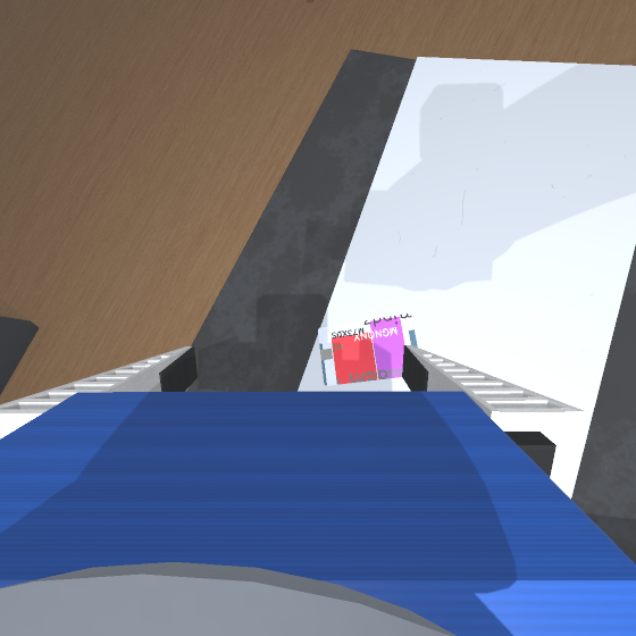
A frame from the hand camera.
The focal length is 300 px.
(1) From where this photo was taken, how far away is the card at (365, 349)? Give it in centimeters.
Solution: Approx. 27.1 cm.
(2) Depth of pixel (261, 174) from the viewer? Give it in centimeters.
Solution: Approx. 126.0 cm.
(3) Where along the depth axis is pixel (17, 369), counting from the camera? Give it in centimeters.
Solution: Approx. 138.6 cm.
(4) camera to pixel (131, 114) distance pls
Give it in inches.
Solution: Approx. 60.3 in.
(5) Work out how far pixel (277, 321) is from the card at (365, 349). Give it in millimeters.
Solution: Approx. 90 mm.
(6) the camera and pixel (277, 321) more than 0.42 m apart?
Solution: No.
